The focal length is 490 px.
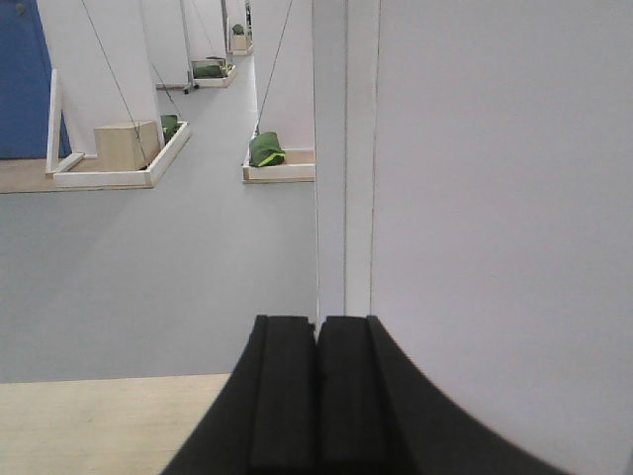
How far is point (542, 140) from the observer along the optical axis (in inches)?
20.64

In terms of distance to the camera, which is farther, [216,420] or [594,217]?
[594,217]

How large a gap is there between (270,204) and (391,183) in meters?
2.012

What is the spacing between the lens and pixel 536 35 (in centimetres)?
48.2

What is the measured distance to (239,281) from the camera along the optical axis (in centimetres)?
187.4

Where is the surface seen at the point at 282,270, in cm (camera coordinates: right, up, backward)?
(-12.5, -19.9, -194.3)

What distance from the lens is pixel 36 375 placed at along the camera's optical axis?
4.696 feet

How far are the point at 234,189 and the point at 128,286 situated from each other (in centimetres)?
100.2

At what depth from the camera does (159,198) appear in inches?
104.23

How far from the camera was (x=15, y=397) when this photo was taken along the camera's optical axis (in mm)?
1346

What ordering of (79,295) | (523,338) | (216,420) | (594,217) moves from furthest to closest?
(79,295) → (523,338) → (594,217) → (216,420)

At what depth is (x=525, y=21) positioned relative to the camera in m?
0.477

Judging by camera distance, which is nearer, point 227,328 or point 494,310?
point 494,310

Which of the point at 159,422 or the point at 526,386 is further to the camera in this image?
the point at 159,422

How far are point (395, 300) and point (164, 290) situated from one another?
4.586 ft

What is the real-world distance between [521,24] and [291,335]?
0.472m

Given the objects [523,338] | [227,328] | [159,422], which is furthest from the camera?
[227,328]

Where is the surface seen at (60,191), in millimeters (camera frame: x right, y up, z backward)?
(-1431, 165, -2795)

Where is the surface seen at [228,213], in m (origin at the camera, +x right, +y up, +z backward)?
(-0.424, 0.037, -2.446)

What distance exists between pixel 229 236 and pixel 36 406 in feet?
3.503

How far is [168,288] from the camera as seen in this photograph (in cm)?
184.0

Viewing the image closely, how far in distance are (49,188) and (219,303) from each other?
65.73 inches

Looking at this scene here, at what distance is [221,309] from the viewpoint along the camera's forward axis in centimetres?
171.0
